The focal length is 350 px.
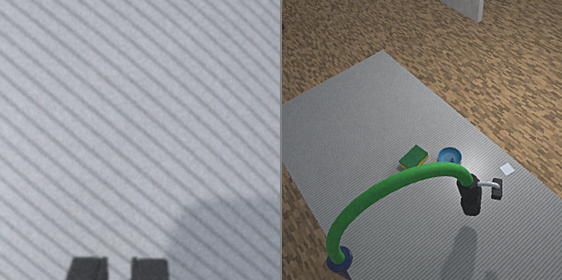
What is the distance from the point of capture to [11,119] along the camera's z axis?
226 mm

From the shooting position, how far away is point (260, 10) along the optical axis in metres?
0.255

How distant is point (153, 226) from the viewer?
23.5 centimetres

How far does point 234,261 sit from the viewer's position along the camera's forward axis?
0.794 ft

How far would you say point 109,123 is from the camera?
23.5cm
